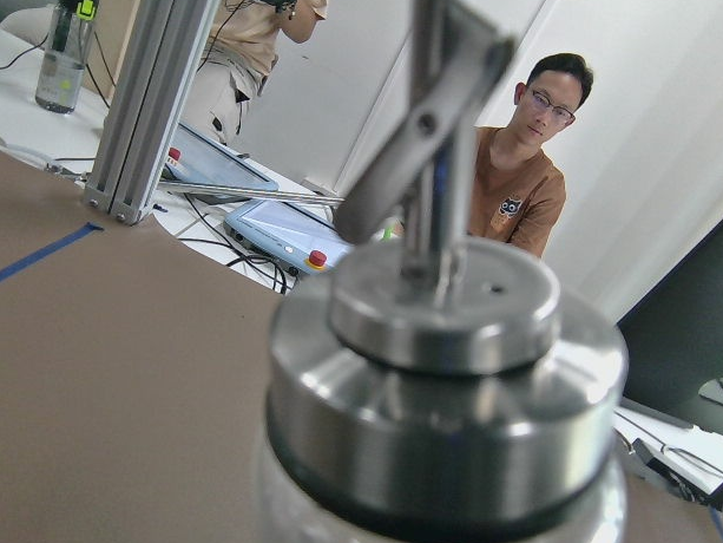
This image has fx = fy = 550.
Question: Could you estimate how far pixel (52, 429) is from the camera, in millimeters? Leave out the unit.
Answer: 362

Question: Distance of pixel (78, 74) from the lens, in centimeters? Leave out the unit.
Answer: 102.5

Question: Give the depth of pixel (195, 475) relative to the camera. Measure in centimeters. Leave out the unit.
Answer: 38.5

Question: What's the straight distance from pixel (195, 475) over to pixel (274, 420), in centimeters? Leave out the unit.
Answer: 25.2

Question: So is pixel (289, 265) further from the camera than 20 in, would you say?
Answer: yes

